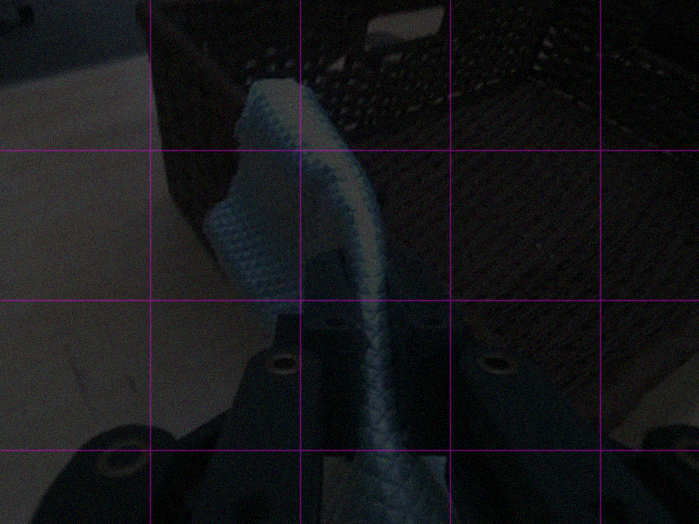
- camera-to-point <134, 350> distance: 9.4 inches
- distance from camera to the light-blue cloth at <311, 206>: 4.8 inches
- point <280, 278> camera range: 5.8 inches
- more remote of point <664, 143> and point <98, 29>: point <98, 29>
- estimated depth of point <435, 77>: 15.5 inches
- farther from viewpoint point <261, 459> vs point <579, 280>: point <579, 280>
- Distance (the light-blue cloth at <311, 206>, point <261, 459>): 3.1 inches
